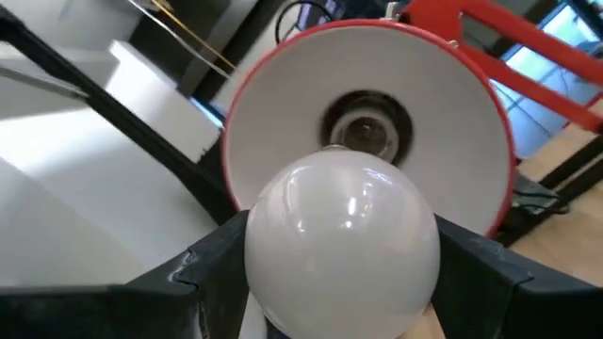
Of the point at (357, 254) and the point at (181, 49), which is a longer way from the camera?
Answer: The point at (181, 49) lies farther out.
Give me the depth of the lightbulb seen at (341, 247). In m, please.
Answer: About 0.076 metres.
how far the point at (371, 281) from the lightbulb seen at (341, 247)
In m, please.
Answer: Estimated: 0.011 metres.
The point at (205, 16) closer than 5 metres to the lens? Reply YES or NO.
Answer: YES
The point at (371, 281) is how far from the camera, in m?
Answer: Roughly 0.075 metres from the viewpoint.
